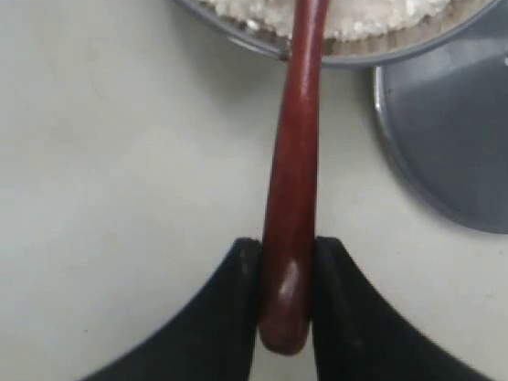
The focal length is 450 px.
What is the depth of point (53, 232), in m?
0.175
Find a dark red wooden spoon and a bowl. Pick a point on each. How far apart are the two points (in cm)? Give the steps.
Dark red wooden spoon: at (289, 226), depth ≈ 10.7 cm
Bowl: at (400, 45), depth ≈ 12.7 cm
Gap in the image plane ≈ 5.7 cm
Depth gap = 12.7 − 10.7 = 2.0 cm
Straight-line distance = √(gap in the image plane² + depth gap²) = √(5.7² + 2.0²) = 6.0 cm
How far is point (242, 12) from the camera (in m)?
0.118
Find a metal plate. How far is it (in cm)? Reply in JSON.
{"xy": [481, 114], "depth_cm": 21.9}
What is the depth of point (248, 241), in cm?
11.3
